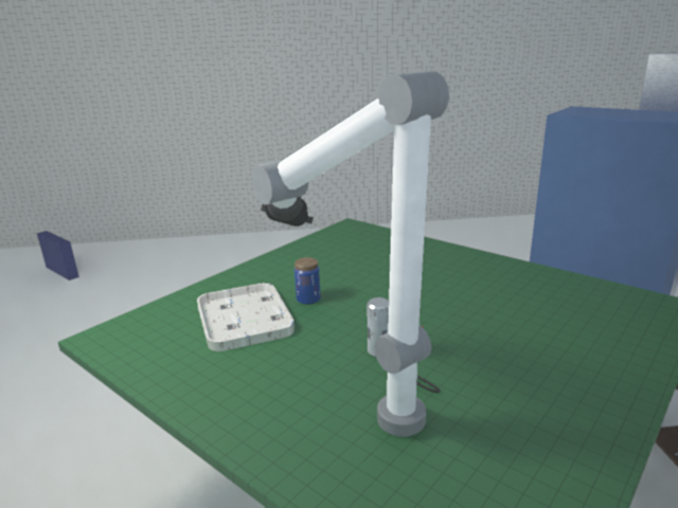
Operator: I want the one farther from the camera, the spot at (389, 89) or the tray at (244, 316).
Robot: tray at (244, 316)
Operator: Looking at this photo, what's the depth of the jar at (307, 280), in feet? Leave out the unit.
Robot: 4.7
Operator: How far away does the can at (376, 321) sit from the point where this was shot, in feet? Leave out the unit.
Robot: 3.9
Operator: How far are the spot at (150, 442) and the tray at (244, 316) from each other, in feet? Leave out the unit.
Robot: 3.0
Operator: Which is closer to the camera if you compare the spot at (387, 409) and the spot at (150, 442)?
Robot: spot at (387, 409)
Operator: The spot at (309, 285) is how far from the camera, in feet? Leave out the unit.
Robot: 4.7
